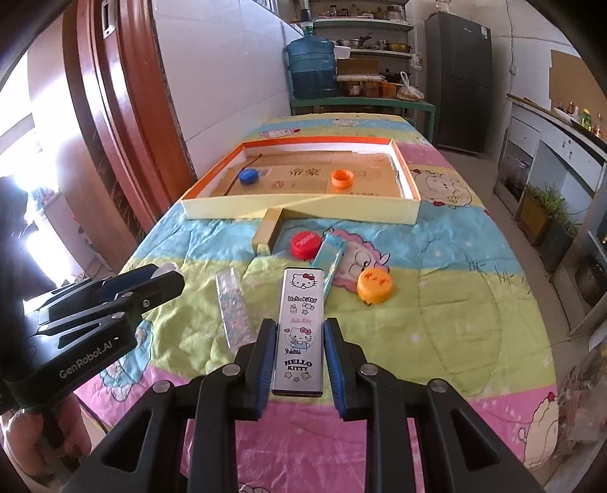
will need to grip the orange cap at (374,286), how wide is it 3.0 cm
